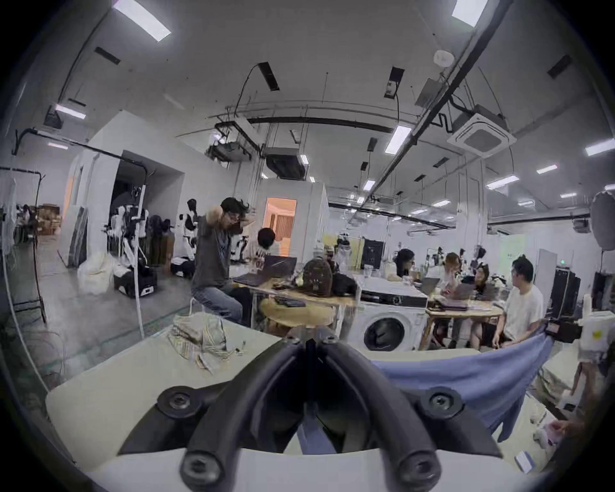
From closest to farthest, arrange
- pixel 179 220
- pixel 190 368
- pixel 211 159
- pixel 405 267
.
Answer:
pixel 190 368 < pixel 405 267 < pixel 179 220 < pixel 211 159

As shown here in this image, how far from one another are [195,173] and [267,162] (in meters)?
2.128

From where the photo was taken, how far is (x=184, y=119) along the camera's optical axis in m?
4.718

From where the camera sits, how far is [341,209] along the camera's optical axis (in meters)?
8.051

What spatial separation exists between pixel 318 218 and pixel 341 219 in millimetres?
2197

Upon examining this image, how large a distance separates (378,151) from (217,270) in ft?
24.158

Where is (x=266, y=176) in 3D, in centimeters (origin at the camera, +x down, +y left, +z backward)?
(-255.7, 151.3, -618.6)

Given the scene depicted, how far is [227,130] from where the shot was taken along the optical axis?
13.865 ft

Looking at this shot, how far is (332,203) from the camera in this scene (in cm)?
804.0

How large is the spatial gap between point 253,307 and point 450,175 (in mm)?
7947

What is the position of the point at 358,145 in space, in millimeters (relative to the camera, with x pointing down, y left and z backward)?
(-3960, -1986, -6282)

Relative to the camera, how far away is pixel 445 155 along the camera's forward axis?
515.7 cm

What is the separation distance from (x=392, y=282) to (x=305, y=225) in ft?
15.752

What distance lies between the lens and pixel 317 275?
131.9 cm

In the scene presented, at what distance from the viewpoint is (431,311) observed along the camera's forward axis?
1182mm

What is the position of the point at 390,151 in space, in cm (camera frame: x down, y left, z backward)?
(-219.2, -188.8, -354.6)

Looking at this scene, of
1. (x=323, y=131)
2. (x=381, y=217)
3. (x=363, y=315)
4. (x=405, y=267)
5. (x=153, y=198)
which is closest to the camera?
(x=363, y=315)

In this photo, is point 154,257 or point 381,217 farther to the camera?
point 381,217

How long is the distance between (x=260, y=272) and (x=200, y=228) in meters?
0.604

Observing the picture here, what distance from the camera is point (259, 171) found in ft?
19.309

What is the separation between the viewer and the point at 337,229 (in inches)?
318.56

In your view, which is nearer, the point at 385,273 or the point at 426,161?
the point at 385,273
